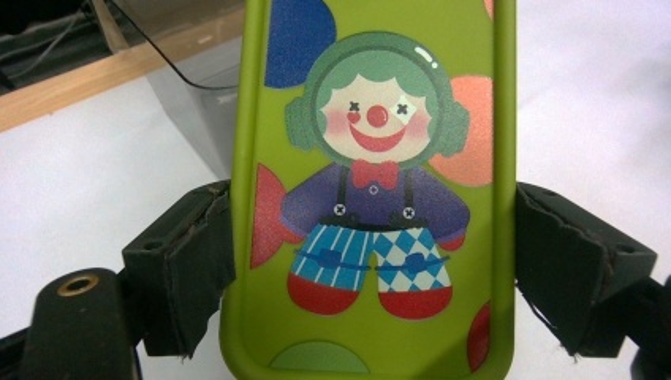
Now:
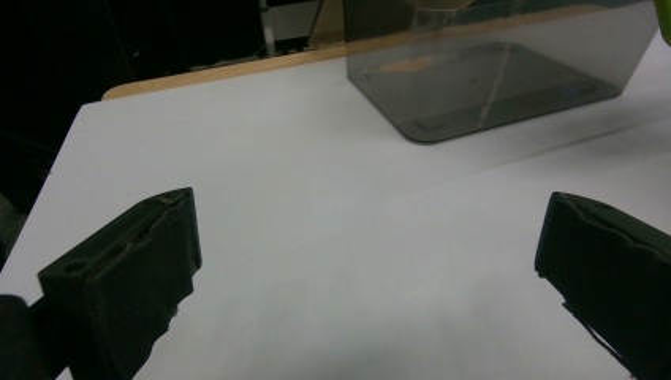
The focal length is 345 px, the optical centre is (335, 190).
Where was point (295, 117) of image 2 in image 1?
[96, 200]
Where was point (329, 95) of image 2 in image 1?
[143, 147]
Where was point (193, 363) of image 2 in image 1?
out of view
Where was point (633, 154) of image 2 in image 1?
hidden
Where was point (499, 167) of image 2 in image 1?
hidden
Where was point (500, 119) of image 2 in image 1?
hidden
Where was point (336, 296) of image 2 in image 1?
out of view
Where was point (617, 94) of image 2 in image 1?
hidden
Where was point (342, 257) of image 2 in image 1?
out of view
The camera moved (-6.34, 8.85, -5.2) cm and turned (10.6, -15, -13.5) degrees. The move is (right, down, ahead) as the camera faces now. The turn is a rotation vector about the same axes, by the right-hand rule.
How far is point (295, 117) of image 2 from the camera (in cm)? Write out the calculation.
In image 1: (96, 200)
Lens distortion: small
Without the rotation = (96, 200) rotated by (-10.6, 15, 13.5) degrees = (206, 219)
Shift in y = 219 - 117 = 102 px
Pixels from centre = 219 - 190 = 29 px
Depth = (focal length * move down - pixels from centre * move ahead) / shift = (345 * 8.85 - 29 * (-5.2)) / 102 = (3053.25 - (-150.8)) / 102 = 3204.05 / 102 = 31.4 cm
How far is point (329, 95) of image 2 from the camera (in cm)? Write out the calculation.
In image 1: (143, 147)
Lens distortion: small
Without the rotation = (143, 147) rotated by (-10.6, 15, 13.5) degrees = (256, 183)
Shift in y = 183 - 95 = 88 px
Pixels from centre = 183 - 190 = -7 px
Depth = (focal length * move down - pixels from centre * move ahead) / shift = (345 * 8.85 - (-7) * (-5.2)) / 88 = (3053.25 - 36.4) / 88 = 3016.85 / 88 = 34.3 cm
